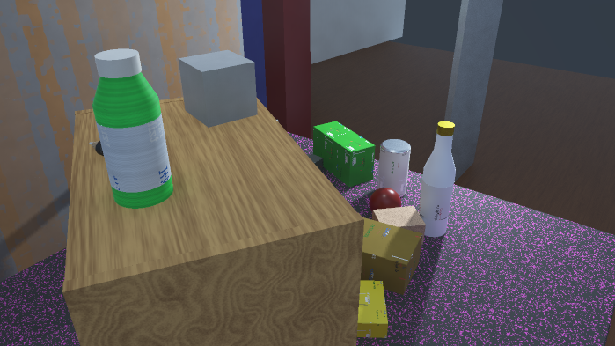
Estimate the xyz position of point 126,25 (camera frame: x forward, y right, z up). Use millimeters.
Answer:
(1081, -405, 329)

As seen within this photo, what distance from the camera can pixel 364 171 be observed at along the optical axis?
113.2cm

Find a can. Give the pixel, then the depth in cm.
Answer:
[394,165], 103.8 cm

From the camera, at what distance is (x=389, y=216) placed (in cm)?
93.7

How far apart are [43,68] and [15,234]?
353 mm

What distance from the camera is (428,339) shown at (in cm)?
73.2

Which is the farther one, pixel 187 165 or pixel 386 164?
pixel 386 164

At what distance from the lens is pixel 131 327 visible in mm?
333

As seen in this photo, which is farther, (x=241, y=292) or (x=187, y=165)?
(x=187, y=165)

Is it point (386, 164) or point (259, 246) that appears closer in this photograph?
point (259, 246)

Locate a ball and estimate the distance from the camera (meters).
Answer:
[384,199], 0.975 meters

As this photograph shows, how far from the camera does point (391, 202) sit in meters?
0.974

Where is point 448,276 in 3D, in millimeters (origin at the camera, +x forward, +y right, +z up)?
(857, 253, -184)

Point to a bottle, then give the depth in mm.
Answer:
[438,182], 898 mm

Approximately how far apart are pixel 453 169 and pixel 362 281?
278 millimetres

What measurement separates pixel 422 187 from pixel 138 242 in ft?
2.231

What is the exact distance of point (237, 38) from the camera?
136.5 centimetres

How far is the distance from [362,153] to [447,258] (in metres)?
0.320

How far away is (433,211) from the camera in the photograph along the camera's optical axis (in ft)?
3.052

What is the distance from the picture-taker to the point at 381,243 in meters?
0.833
